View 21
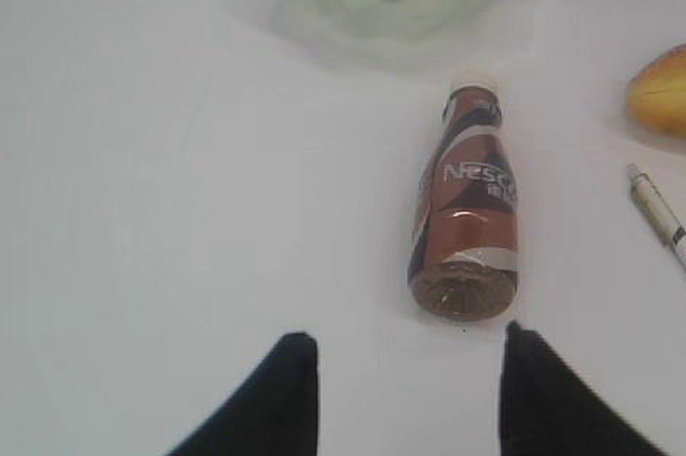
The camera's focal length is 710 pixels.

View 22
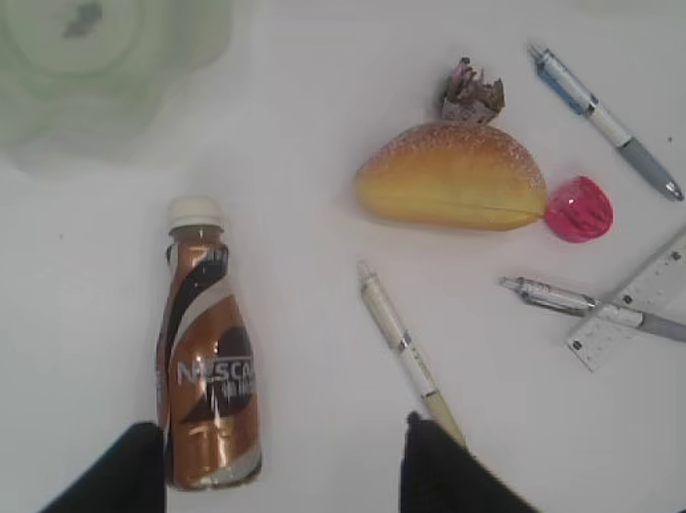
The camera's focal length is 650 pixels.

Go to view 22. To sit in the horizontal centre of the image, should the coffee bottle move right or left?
right
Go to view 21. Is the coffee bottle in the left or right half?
right
